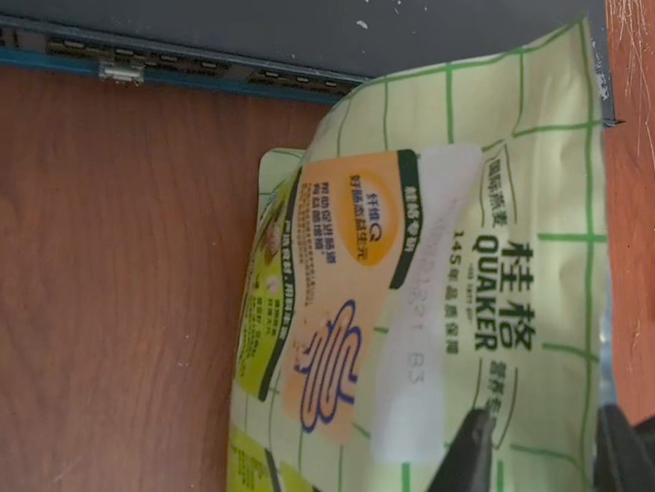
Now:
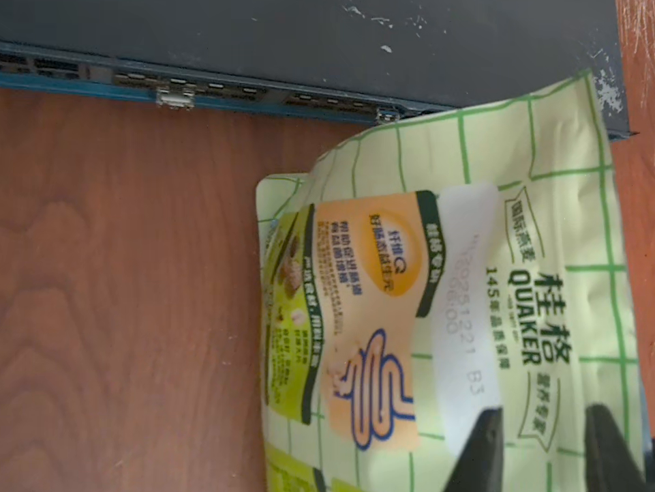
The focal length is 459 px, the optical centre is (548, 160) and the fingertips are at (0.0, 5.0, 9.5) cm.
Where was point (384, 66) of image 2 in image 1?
[359, 43]
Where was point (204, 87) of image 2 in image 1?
[155, 59]
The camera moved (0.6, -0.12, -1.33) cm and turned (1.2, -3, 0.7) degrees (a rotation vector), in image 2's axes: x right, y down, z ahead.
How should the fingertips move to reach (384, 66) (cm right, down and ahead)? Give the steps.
Match in image 1: (359, 43)
Lens distortion: small
Without the rotation = (359, 43) rotated by (-1.2, 3, -0.7) degrees = (386, 58)
Shift in y = 58 - 66 = -8 px, too small to triangulate
Depth by eye ≈ 26.1 cm
Right of the camera ≈ -9.3 cm
Down from the camera ≈ -5.0 cm
Offset = (right, down, depth) - fingertips = (-9.3, -5.0, 26.1) - (0.0, 5.0, 9.5) = (-9.3, -10.0, 16.6) cm
Would closing now pinch that exact spot? no
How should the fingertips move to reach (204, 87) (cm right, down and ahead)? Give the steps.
Match in image 1: (155, 59)
Lens distortion: small, but non-square pixels can throw off triangulation
Depth by eye ≈ 21.5 cm
Right of the camera = (x - centre x) · depth / focal length = (204 - 548) · 21.5 / 459 = -16.1 cm
Down from the camera = (y - centre y) · depth / focal length = (87 - 160) · 21.5 / 459 = -3.4 cm
Offset = (right, down, depth) - fingertips = (-16.1, -3.4, 21.5) - (0.0, 5.0, 9.5) = (-16.1, -8.4, 12.0) cm
Would closing now pinch that exact spot? no
